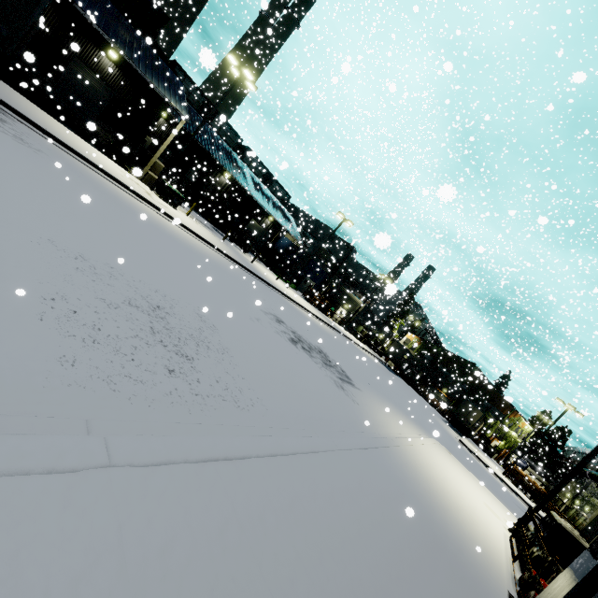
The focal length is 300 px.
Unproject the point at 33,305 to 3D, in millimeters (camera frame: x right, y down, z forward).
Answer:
(-3591, 82, 4039)

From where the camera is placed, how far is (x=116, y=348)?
4.52 metres

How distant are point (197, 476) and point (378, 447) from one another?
273 inches

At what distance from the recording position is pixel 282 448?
491 centimetres

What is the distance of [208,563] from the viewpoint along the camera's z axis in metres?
2.58

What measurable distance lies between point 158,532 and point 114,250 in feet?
23.0

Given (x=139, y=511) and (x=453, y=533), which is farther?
(x=453, y=533)

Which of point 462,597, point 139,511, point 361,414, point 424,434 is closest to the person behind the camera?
point 139,511

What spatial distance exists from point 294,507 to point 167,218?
1660cm

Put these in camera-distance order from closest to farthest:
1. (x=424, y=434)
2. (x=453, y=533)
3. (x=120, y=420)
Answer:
(x=120, y=420), (x=453, y=533), (x=424, y=434)

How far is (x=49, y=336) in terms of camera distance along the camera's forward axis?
379 centimetres

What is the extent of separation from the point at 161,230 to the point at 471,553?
15217 mm

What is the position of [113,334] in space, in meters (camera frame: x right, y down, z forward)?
(-2.95, 0.56, 4.76)

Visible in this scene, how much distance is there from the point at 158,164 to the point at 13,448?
25322 millimetres

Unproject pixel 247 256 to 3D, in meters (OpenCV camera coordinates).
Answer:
(-5.62, -4.61, 32.41)

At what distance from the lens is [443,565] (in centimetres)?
560

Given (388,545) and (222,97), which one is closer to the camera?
(388,545)

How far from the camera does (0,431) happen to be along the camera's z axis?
2.48 m

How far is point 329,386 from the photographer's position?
11.8 meters

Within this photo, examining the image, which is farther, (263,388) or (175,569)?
(263,388)

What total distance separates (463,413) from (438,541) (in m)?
37.8

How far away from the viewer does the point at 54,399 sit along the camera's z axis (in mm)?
3127

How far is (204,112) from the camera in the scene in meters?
35.4
